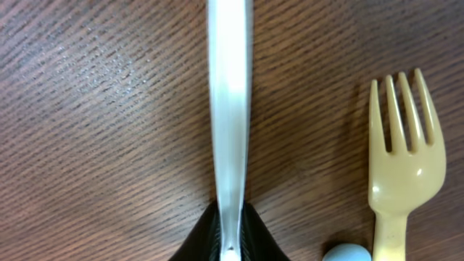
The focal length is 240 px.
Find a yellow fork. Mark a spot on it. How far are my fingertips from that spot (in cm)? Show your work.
Where the fingertips would meet: at (229, 214), depth ≈ 9.5 cm
Yellow fork: at (407, 172), depth ≈ 7.8 cm
Ahead = object depth - fingertip depth = 7.8 - 9.5 = -1.7 cm
Right of the fingertips ≈ 6.0 cm
Down from the fingertips ≈ -2.0 cm
Straight-line distance = sqrt(ahead^2 + right^2 + down^2) = sqrt((-1.7)^2 + 6.0^2 + (-2.0)^2) = 6.5 cm
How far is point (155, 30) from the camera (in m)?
0.07
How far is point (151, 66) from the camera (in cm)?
7.2
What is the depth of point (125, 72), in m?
0.07
